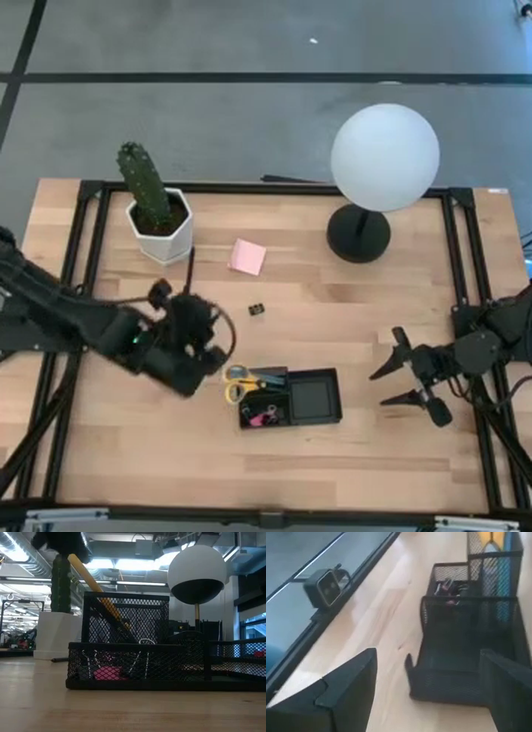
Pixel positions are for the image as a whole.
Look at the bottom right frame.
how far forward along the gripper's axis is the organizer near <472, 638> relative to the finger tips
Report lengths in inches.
6.3 inches
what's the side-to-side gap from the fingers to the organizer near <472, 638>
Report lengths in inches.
2.5 inches right
